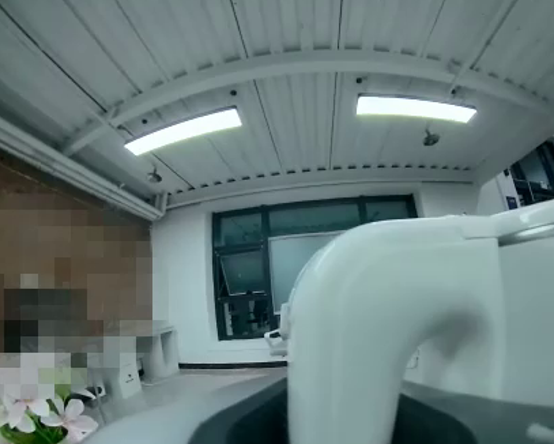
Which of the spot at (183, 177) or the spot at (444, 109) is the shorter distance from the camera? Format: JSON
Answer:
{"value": "spot at (444, 109)"}
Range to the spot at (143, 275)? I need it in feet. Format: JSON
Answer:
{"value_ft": 10.2}
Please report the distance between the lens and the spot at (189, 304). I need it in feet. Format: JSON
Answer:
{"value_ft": 9.8}
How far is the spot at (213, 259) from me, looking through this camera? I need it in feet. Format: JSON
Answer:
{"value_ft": 11.0}
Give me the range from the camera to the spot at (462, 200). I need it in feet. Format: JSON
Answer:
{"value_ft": 8.7}
